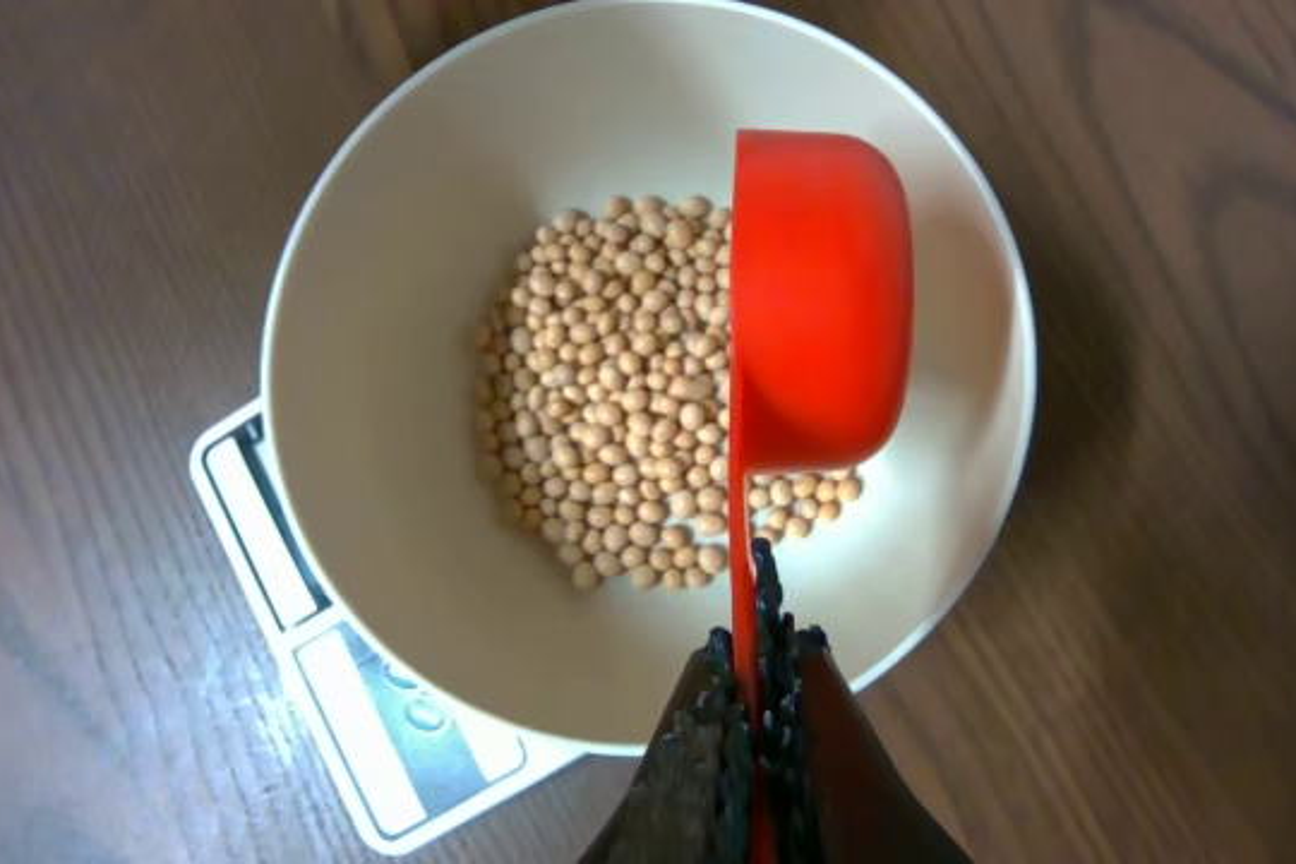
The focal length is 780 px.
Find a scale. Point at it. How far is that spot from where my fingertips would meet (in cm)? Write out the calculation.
Where the fingertips would meet: at (735, 714), depth ≈ 9.5 cm
Scale: at (426, 764), depth ≈ 24.2 cm
Forward = object depth − fingertip depth = 24.2 − 9.5 = 14.7 cm
Right of the fingertips ≈ -9.7 cm
Down from the fingertips ≈ 7.0 cm
Straight-line distance = √(forward² + right² + down²) = √(14.7² + (-9.7)² + 7.0²) = 19.0 cm
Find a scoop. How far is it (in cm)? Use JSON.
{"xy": [822, 212], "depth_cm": 11.1}
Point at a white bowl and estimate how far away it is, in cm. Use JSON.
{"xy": [586, 106], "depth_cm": 19.4}
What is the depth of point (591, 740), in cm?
15.5
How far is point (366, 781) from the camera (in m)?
0.24
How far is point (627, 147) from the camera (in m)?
0.21
